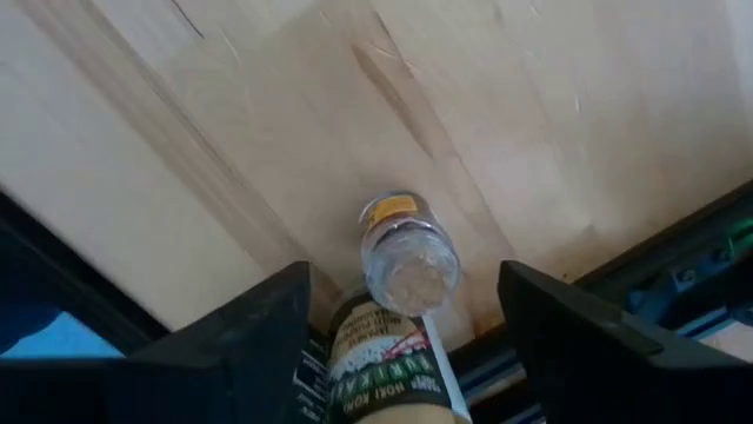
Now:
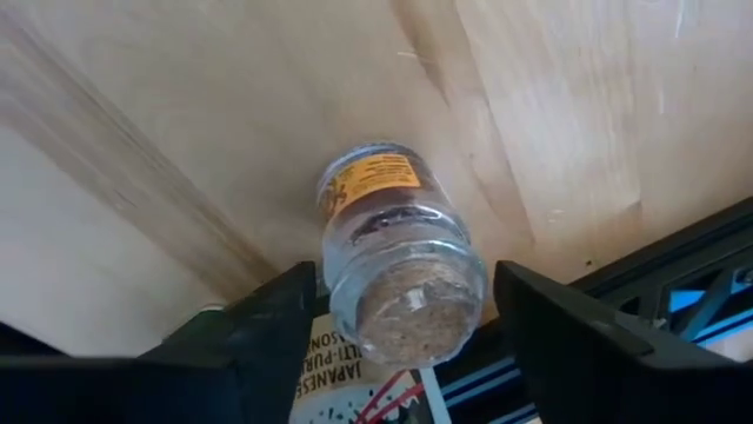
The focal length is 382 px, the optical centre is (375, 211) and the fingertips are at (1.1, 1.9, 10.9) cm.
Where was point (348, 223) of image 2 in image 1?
[375, 234]
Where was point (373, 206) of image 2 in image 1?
[389, 223]
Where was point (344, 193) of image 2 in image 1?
[373, 218]
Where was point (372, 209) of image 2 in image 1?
[388, 224]
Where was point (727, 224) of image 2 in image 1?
[663, 237]
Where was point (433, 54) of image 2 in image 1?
[417, 129]
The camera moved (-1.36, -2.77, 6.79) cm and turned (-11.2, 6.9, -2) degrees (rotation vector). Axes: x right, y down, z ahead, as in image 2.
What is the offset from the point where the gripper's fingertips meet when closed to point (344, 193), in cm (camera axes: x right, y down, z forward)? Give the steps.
Same point in image 1: (373, 218)
Lens distortion: small
Without the rotation = (373, 218) rotated by (11.2, -6.9, 2) degrees = (327, 141)
Parallax in y = 141 - 193 = -52 px
Pixels from centre = 141 - 211 = -70 px
Depth = (focal length × move down - pixels from centre × move ahead) / parallax = (382 × (-2.77) - (-70) × 6.79) / (-52) = (-1058.14 - (-475.3)) / (-52) = -582.84 / (-52) = 11.2 cm
Right of the camera = (x - centre x) × depth / focal length = (344 - 375) × 11.2 / 382 = -0.9 cm
Down from the camera = (y - centre y) × depth / focal length = (193 - 211) × 11.2 / 382 = -0.5 cm
Offset = (right, down, depth) - fingertips = (-0.9, -0.5, 11.2) - (1.1, 1.9, 10.9) = (-2.0, -2.4, 0.3) cm
Would closing now pinch that exact spot? no
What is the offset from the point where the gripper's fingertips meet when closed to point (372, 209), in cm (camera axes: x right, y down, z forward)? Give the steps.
Same point in image 1: (388, 224)
Lens distortion: small
Without the rotation = (388, 224) rotated by (11.2, -6.9, 2) degrees = (342, 148)
Parallax in y = 148 - 209 = -61 px
Pixels from centre = 148 - 211 = -63 px
Depth = (focal length × move down - pixels from centre × move ahead) / parallax = (382 × (-2.77) - (-63) × 6.79) / (-61) = (-1058.14 - (-427.77)) / (-61) = -630.37 / (-61) = 10.3 cm
Right of the camera = (x - centre x) × depth / focal length = (372 - 375) × 10.3 / 382 = -0.1 cm
Down from the camera = (y - centre y) × depth / focal length = (209 - 211) × 10.3 / 382 = -0.1 cm
Offset = (right, down, depth) - fingertips = (-0.1, -0.1, 10.3) - (1.1, 1.9, 10.9) = (-1.2, -2.0, -0.6) cm
Would closing now pinch that exact spot? no
